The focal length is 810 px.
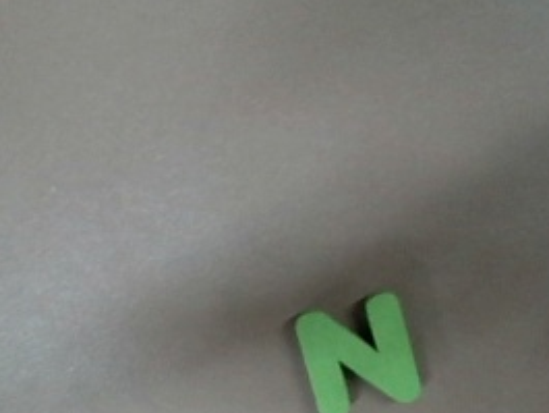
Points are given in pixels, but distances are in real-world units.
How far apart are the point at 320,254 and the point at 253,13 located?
71mm

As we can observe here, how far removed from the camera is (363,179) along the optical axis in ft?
0.756

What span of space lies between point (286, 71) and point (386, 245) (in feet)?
0.186

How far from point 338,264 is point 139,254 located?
0.058 metres

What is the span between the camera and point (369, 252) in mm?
231

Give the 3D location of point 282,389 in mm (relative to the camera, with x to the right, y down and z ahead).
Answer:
(2, 54, 236)

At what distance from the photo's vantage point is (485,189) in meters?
0.228

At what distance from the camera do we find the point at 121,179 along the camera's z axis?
23.4cm

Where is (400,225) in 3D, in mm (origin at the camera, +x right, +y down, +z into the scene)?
(35, 5, 230)

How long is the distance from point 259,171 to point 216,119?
0.064 feet

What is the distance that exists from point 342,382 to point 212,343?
0.040 metres

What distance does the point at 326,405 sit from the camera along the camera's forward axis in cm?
22.9

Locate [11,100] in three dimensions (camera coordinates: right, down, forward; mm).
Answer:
(-78, -31, 235)

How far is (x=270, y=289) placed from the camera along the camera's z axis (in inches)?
9.21

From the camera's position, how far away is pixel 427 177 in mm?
229

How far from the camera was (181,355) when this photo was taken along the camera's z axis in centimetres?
23.7

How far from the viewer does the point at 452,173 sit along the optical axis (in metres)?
0.229

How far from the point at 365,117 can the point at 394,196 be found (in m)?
0.024
